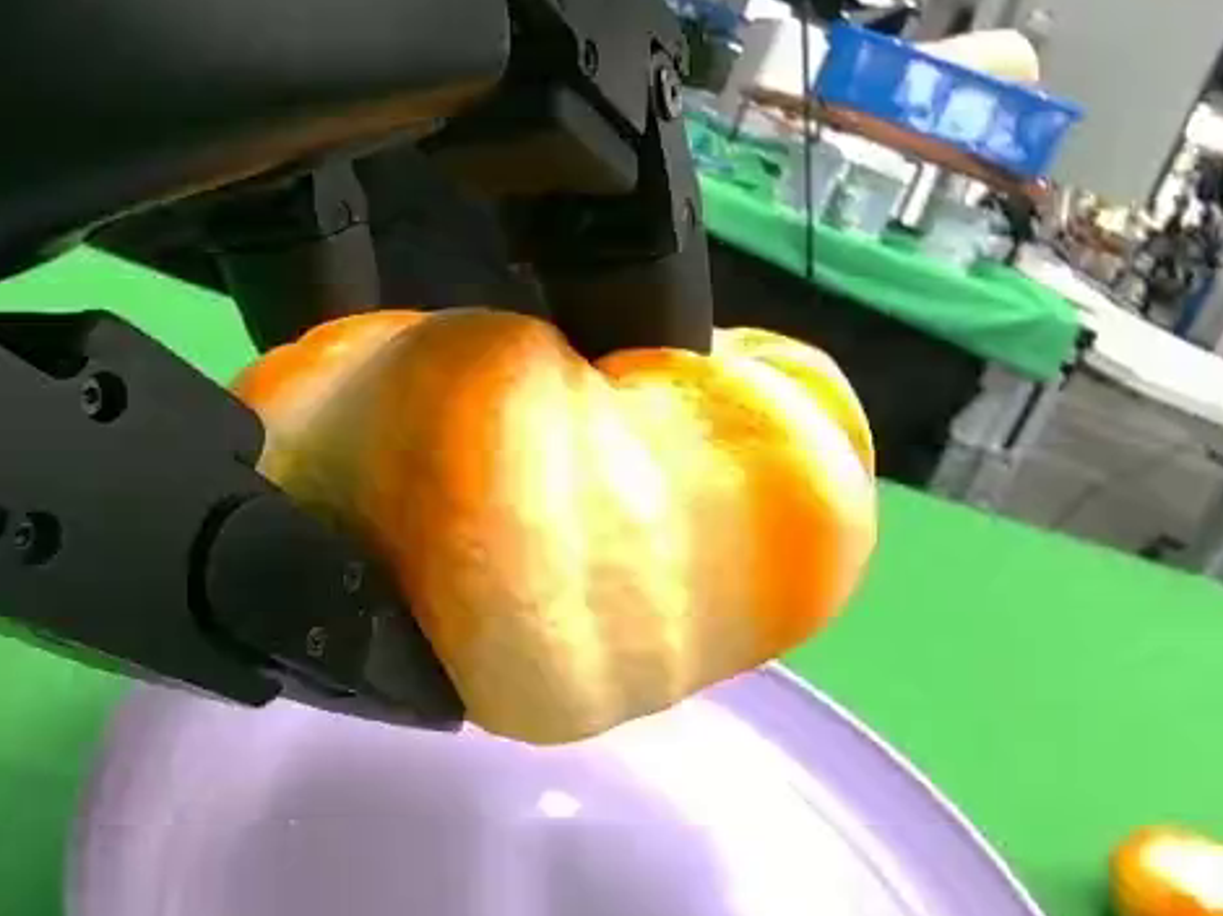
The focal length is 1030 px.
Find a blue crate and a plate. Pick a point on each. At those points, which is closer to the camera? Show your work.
Blue crate: pixel (956, 97), depth: about 91.6 cm
Plate: pixel (776, 888), depth: about 22.7 cm
Comparison: 22.7 < 91.6
Answer: plate
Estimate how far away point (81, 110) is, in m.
0.060
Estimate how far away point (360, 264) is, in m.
0.160
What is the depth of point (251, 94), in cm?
6.8
